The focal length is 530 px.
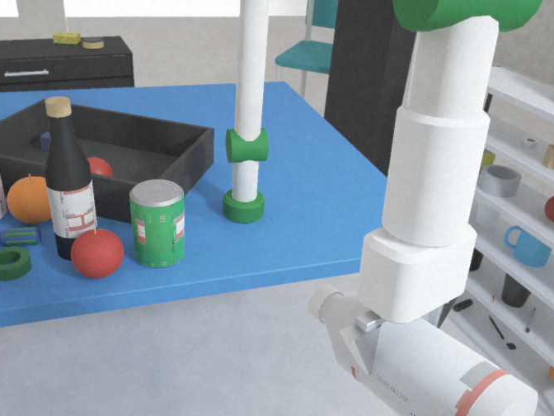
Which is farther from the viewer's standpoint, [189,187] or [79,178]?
[189,187]

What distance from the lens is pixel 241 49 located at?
0.742 metres

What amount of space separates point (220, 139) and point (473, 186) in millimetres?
892

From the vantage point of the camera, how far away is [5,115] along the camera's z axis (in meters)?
1.187

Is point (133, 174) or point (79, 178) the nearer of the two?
point (79, 178)

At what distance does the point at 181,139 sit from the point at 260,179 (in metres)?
0.179

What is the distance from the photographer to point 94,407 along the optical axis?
1251 millimetres

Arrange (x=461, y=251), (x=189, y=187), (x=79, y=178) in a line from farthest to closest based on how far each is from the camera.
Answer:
(x=189, y=187), (x=79, y=178), (x=461, y=251)

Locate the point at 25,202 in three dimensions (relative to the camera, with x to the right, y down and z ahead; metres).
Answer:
(-0.379, -0.008, 0.784)

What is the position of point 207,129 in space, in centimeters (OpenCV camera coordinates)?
(-13.5, -15.2, 101.5)

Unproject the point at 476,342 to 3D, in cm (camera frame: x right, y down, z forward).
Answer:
(57.0, 38.5, 153.0)

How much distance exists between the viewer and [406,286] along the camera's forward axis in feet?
1.058

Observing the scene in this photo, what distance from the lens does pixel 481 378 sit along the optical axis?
33.0 centimetres

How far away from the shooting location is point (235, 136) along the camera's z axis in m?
0.808

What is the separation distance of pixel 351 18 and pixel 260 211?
4.204ft

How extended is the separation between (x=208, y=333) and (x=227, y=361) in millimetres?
118

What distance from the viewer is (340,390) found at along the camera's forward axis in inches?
53.39

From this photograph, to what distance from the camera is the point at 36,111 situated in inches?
41.84

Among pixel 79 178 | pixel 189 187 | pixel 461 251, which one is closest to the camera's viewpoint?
pixel 461 251

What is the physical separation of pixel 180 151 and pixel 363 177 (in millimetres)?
368

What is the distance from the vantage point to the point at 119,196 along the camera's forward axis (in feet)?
2.713

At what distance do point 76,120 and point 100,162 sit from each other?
0.244 metres
